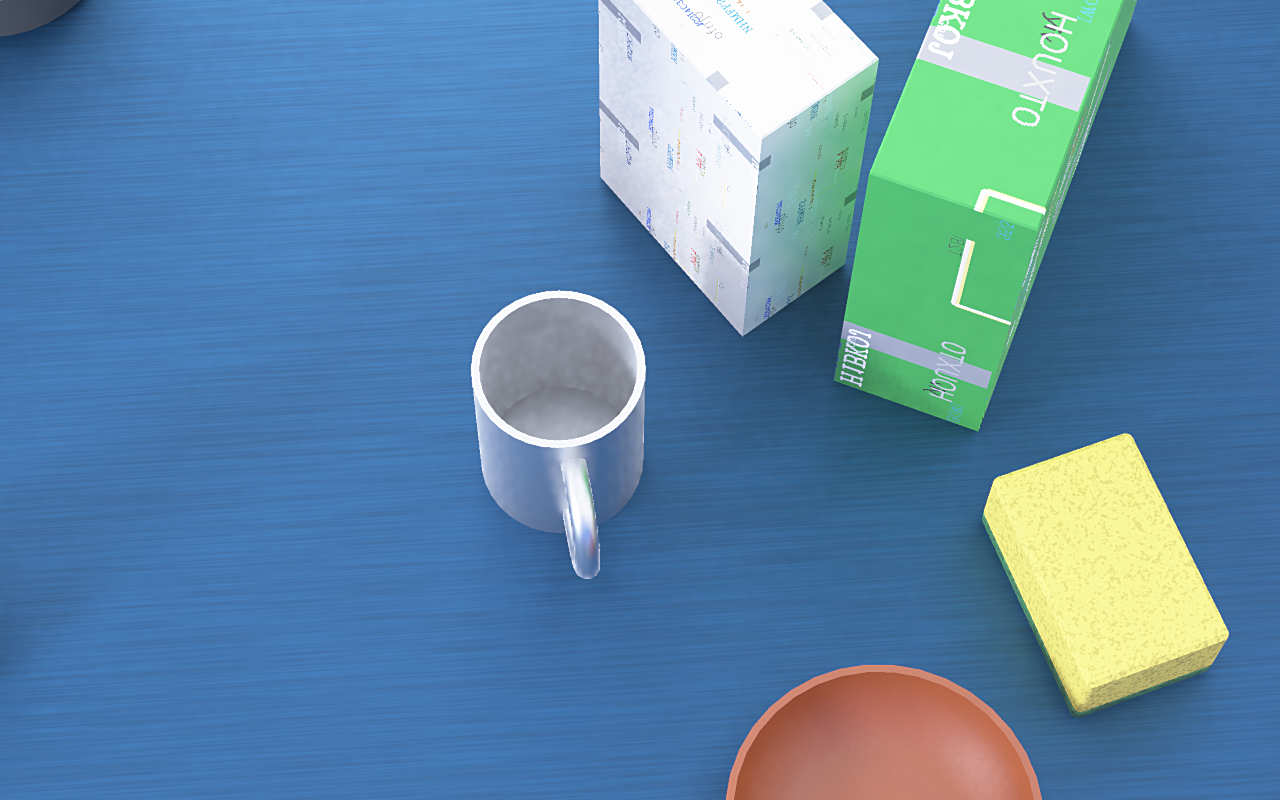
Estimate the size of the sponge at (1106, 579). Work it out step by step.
Real size ≈ 9.9 cm
Opposite edges: (1051, 459), (1156, 688)
Size in pixels = sqrt((1156 - 1051)^2 + (688 - 459)^2) = 252 px
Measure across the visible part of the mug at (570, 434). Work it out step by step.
Real size ≈ 6.5 cm
Opposite edges: (478, 432), (643, 436)
Size in pixels = sqrt((643 - 478)^2 + (436 - 432)^2) = 165 px
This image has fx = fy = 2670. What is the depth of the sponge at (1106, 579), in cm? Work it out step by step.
Depth = focal length * real size / size in pixels = 2670 * 9.9 / 252 = 104.9 cm
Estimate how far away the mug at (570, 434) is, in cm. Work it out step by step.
Depth = focal length * real size / size in pixels = 2670 * 6.5 / 165 = 105.2 cm
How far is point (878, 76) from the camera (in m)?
1.19
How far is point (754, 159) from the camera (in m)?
1.00
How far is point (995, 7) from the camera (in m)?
0.99
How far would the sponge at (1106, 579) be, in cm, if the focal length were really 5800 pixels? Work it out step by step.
Depth = focal length * real size / size in pixels = 5800 * 9.9 / 252 = 227.9 cm
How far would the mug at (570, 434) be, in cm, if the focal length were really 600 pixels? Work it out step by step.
Depth = focal length * real size / size in pixels = 600 * 6.5 / 165 = 23.6 cm
